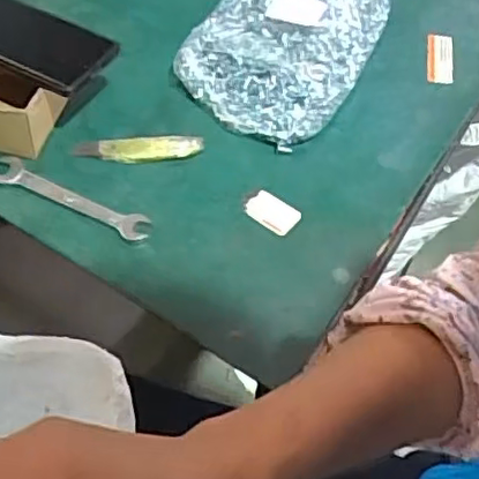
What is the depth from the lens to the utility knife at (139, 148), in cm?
61.0
